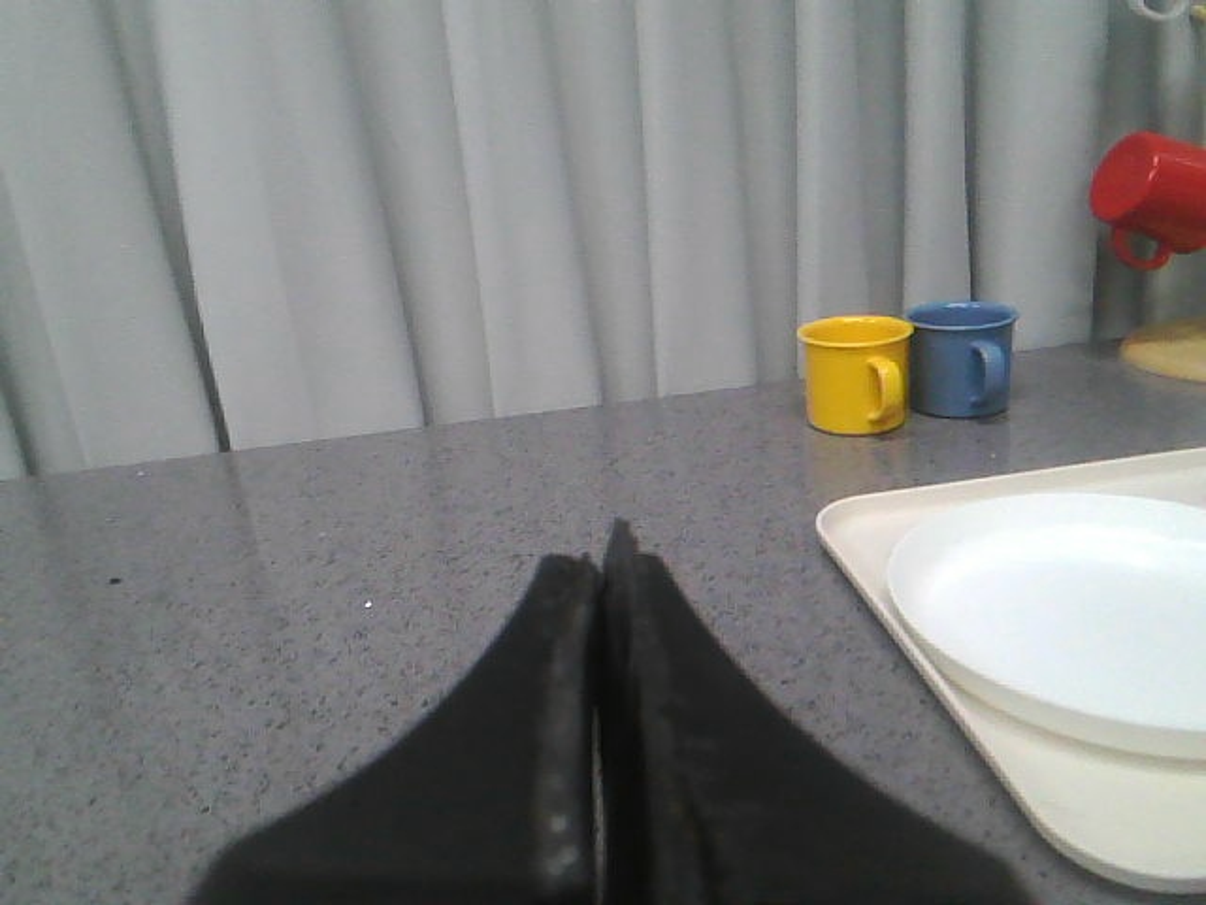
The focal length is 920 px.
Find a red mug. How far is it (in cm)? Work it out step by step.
Pixel: (1150, 180)
Edges: (1147, 132), (1147, 268)
Apparent span = 268 - 132 = 136 px
Physical span ~ 10.3 cm
Distance = focal length * physical span / apparent span = 920 * 10.3 / 136 = 69.7 cm
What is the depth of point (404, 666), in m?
0.428
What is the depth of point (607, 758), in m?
0.100
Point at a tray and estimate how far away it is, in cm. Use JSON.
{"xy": [1120, 811], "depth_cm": 30.4}
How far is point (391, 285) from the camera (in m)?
0.722
